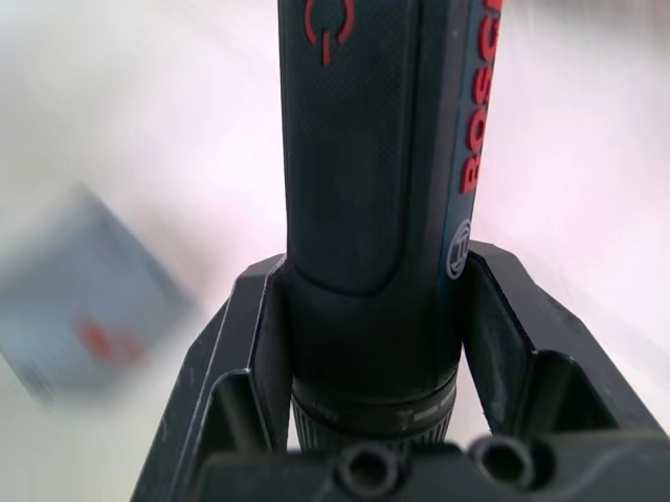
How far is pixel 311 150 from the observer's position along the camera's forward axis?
6.5 centimetres

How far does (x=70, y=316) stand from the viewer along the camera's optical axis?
0.182 meters

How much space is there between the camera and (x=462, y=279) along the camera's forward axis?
0.076 metres

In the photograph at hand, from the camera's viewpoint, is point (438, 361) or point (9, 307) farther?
point (9, 307)

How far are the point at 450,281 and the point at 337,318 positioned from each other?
0.068ft

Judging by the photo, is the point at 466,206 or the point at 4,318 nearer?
the point at 466,206

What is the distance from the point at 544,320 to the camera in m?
0.063

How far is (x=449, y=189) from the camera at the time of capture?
2.52 inches

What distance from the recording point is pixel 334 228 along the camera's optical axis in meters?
0.067

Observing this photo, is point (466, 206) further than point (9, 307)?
No

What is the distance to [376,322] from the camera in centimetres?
7.1

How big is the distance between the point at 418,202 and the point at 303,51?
0.028 meters

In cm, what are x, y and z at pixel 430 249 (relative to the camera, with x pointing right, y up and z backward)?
(1.5, 0.0, -6.7)

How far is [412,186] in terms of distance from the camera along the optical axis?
62 millimetres

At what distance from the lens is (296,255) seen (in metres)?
0.075

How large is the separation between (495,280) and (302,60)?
0.048 meters

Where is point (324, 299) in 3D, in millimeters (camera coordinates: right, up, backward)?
(-3, -9, -73)

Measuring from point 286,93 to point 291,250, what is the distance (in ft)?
0.089

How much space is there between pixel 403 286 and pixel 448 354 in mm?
21

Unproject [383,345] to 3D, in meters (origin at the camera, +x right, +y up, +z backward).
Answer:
(0.008, -0.017, -0.073)

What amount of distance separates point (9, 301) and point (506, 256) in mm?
212
